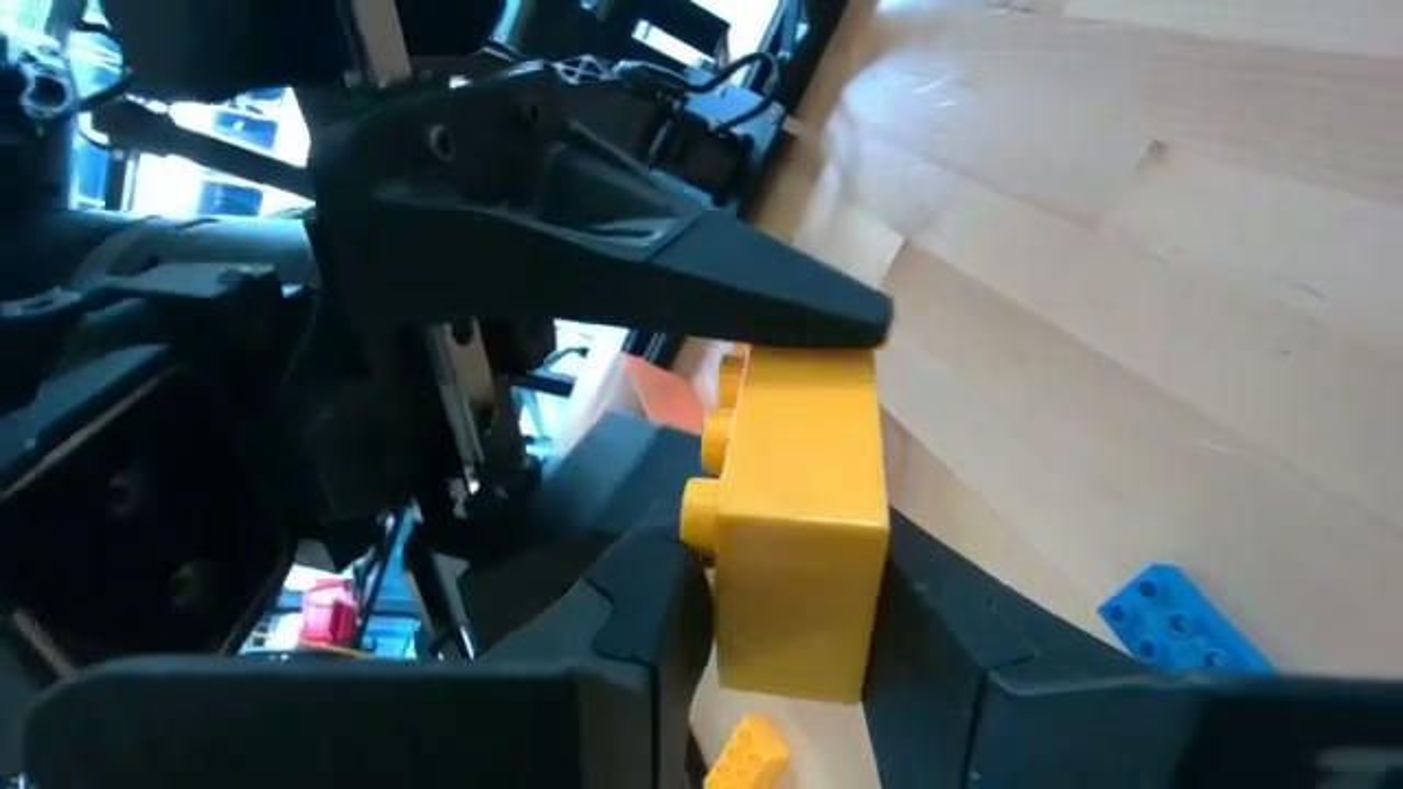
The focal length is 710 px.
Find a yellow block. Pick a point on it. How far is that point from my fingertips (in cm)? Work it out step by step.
Where the fingertips would meet: at (773, 525), depth ~ 11.0 cm
Yellow block: at (785, 518), depth ~ 8.1 cm
Forward = object depth - fingertip depth = 8.1 - 11.0 = -2.9 cm
Right of the fingertips ~ -0.1 cm
Down from the fingertips ~ -0.6 cm
Straight-line distance = sqrt(forward**2 + right**2 + down**2) = sqrt((-2.9)**2 + (-0.1)**2 + (-0.6)**2) = 3.0 cm
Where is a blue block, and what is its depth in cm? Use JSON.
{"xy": [1176, 634], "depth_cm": 26.5}
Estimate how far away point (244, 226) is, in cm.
15.4
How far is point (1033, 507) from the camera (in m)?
0.35
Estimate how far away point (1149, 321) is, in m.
0.32
